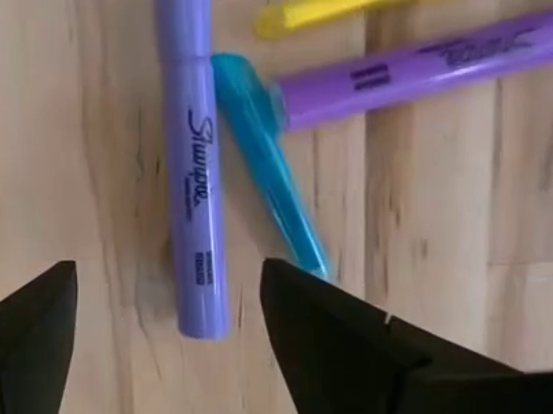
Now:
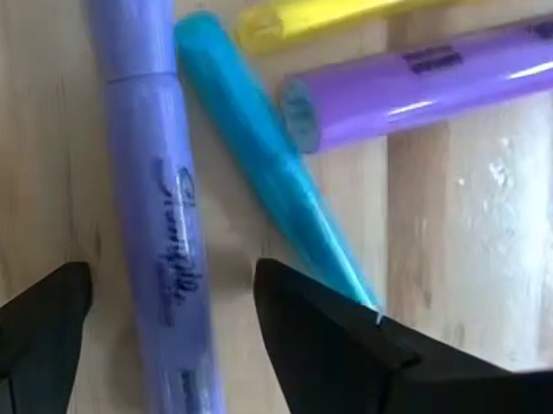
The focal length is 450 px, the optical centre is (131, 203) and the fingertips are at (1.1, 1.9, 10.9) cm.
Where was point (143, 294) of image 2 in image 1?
[176, 199]
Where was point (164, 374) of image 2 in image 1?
[185, 255]
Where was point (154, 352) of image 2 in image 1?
[180, 239]
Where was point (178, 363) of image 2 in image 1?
[194, 248]
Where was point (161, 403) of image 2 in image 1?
[184, 275]
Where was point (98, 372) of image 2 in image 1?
[154, 259]
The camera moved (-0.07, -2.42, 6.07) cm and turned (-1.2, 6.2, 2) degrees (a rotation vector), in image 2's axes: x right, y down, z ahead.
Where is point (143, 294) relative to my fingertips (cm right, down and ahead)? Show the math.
Same point in image 1: (176, 199)
Lens distortion: small
Without the rotation = (176, 199) rotated by (1.2, -6.2, -2) degrees = (127, 189)
Parallax in y = 189 − 294 = -105 px
Pixels from centre = 189 − 203 = -14 px
Depth = (focal length × move down − pixels from centre × move ahead) ÷ parallax = (450 × (-2.42) − (-14) × 6.07) ÷ (-105) = (-1089 − (-84.98)) ÷ (-105) = -1004.02 ÷ (-105) = 9.6 cm
Right of the camera = (x − centre x) × depth ÷ focal length = (143 − 131) × 9.6 ÷ 450 = 0.3 cm
Down from the camera = (y − centre y) × depth ÷ focal length = (294 − 203) × 9.6 ÷ 450 = 1.9 cm
Offset = (right, down, depth) − fingertips = (0.3, 1.9, 9.6) − (1.1, 1.9, 10.9) = (-0.8, 0.0, -1.3) cm
Between the fingers? yes
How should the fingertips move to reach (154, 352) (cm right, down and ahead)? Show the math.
Same point in image 1: (180, 239)
Lens distortion: small
Without the rotation = (180, 239) rotated by (1.2, -6.2, -2) degrees = (132, 228)
Parallax in y = 228 − 352 = -124 px
Pixels from centre = 228 − 203 = 25 px
Depth = (focal length × move down − pixels from centre × move ahead) ÷ parallax = (450 × (-2.42) − 25 × 6.07) ÷ (-124) = (-1089 − 151.75) ÷ (-124) = -1240.75 ÷ (-124) = 10.0 cm
Right of the camera = (x − centre x) × depth ÷ focal length = (154 − 131) × 10.0 ÷ 450 = 0.5 cm
Down from the camera = (y − centre y) × depth ÷ focal length = (352 − 203) × 10.0 ÷ 450 = 3.3 cm
Offset = (right, down, depth) − fingertips = (0.5, 3.3, 10.0) − (1.1, 1.9, 10.9) = (-0.6, 1.4, -0.9) cm
Between the fingers? maybe
